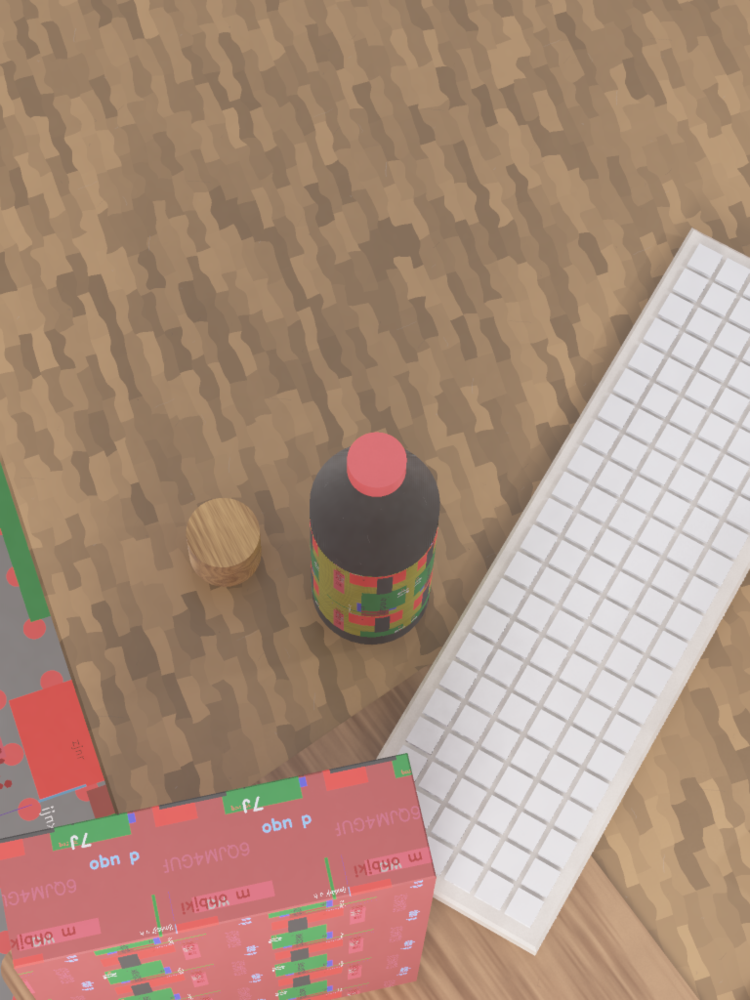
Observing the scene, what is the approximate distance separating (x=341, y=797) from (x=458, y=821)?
0.903ft

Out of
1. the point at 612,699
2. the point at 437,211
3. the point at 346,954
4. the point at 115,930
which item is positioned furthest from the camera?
the point at 437,211

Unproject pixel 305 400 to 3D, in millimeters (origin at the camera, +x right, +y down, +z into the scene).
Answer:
(-42, -59, 1489)

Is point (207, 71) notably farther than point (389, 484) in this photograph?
Yes

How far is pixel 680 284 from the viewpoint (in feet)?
4.915

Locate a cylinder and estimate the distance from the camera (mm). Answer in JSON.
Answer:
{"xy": [224, 542], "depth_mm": 1420}

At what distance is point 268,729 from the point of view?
141.9 centimetres

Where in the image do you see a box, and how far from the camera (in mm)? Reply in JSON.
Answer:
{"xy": [229, 894], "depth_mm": 1102}

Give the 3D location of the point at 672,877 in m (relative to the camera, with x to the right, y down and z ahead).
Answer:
(0.166, 0.211, 1.393)

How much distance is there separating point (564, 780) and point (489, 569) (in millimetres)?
132

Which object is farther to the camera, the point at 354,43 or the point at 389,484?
the point at 354,43

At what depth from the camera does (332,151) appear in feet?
5.075

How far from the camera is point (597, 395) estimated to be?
1476 mm

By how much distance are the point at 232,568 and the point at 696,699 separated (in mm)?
276

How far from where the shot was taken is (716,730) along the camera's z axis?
1423 millimetres

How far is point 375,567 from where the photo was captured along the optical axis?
1307 mm

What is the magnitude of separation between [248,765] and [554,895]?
0.615 ft

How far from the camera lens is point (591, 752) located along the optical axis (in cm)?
140.0

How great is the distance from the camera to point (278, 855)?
3.635 feet
